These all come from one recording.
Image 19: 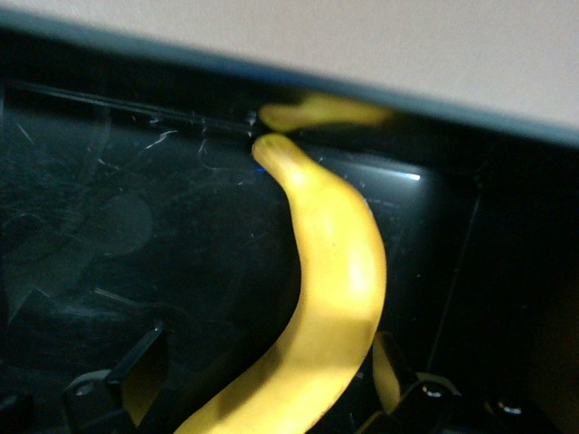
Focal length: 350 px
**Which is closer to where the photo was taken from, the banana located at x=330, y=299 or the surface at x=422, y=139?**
surface at x=422, y=139

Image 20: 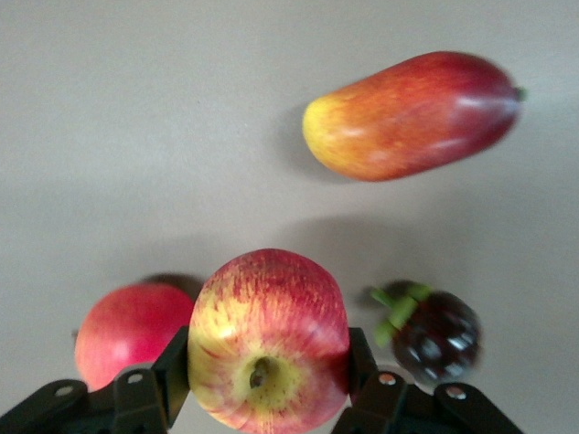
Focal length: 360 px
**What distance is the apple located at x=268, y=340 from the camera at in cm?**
12.8

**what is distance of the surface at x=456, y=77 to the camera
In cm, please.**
18.1

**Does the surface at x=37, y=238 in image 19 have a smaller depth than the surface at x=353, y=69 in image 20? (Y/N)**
Y

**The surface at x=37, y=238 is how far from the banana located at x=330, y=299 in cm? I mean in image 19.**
14.7

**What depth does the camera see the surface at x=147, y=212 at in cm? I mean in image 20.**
26.1

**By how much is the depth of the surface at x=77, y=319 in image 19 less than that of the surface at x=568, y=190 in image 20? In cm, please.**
5.7

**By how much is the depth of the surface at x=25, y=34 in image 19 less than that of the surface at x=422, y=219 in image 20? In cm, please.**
17.3

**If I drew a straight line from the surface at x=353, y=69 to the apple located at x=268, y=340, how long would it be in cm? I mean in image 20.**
18.3

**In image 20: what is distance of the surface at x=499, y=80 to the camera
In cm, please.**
18.5

